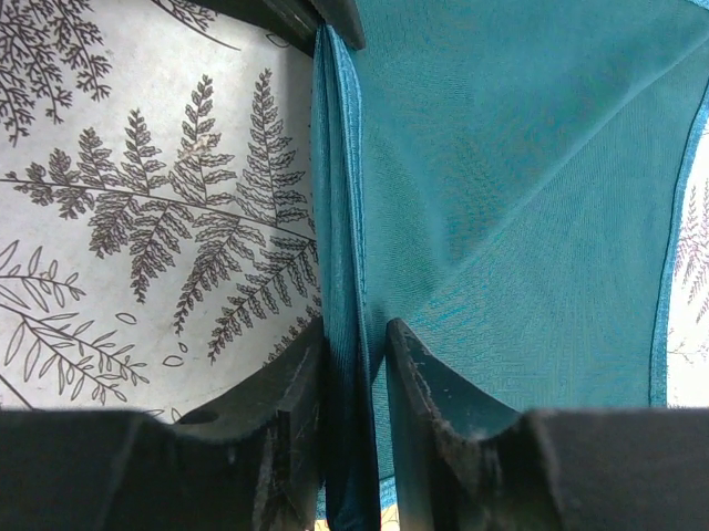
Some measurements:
Question: Please estimate how far the napkin located at [506, 199] lies from the point at [130, 313]. [cm]
Answer: ~14.1 cm

Question: Could you estimate how far the napkin located at [506, 199] is from the camera? [cm]
Answer: Maybe 19.0 cm.

Question: distance camera the point at [459, 48]
[cm]
Answer: The depth is 17.4 cm.

Question: How far back from the lens is the point at [306, 104]? [cm]
Answer: Roughly 14.5 cm from the viewpoint.

Question: Tell me which of the point at [448, 273] and the point at [189, 337] sits nearer to the lens.
Answer: The point at [189, 337], by the look of it.

